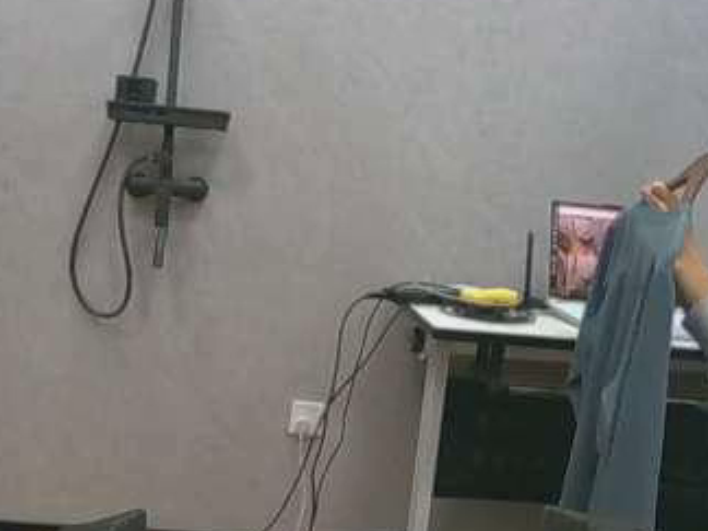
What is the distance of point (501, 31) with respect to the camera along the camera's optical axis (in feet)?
7.05

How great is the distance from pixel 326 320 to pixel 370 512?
52.7cm

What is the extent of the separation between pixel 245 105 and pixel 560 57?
2.550 feet

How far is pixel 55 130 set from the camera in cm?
203.9

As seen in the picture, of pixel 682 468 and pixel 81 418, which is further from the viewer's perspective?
pixel 81 418

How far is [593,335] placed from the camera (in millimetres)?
1438

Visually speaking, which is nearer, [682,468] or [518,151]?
[682,468]

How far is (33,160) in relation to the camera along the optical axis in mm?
2041

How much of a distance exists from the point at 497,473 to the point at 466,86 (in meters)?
0.94

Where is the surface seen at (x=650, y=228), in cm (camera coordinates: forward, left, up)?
(130.6, -43.6, 5.3)

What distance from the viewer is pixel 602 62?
2189 millimetres

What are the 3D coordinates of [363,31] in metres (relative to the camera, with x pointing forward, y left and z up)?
(2.108, -0.020, 0.555)

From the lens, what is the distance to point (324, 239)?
2.15 meters

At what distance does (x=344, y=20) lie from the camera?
210.0 centimetres

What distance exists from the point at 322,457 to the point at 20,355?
2.639ft

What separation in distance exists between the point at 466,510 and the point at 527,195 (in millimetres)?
837

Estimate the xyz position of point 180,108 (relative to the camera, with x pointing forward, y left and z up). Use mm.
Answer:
(1951, 393, 352)

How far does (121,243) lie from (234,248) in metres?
0.28

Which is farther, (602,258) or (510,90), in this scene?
(510,90)

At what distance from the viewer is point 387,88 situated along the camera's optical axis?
6.991ft

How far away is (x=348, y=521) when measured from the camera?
2.23m
